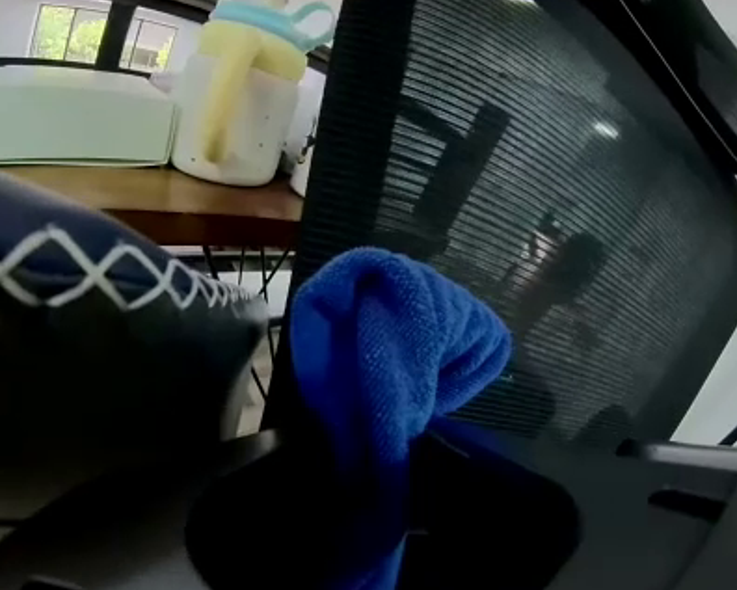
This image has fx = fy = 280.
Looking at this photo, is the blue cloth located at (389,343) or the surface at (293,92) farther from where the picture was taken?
the surface at (293,92)
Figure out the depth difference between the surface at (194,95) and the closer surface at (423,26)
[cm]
8.3 cm
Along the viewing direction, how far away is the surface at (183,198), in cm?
18.7 cm
